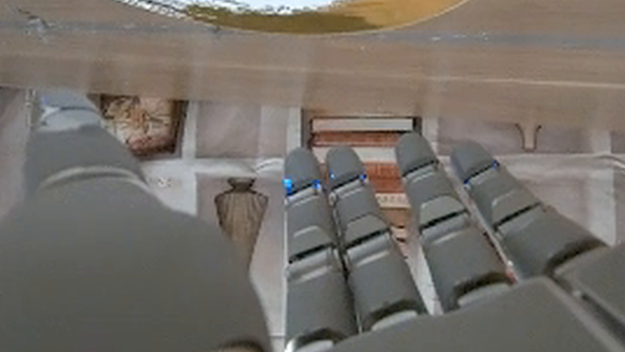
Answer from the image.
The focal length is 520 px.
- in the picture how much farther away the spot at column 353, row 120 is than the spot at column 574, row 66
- Something like 0.256 m.
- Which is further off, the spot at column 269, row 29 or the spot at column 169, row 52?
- The spot at column 169, row 52 lies farther out.
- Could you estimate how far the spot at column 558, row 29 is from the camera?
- The camera is 0.323 m from the spot at column 558, row 29.
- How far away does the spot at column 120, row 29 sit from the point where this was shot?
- That's 0.442 m.
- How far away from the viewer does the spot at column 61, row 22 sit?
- 0.441 m from the camera.
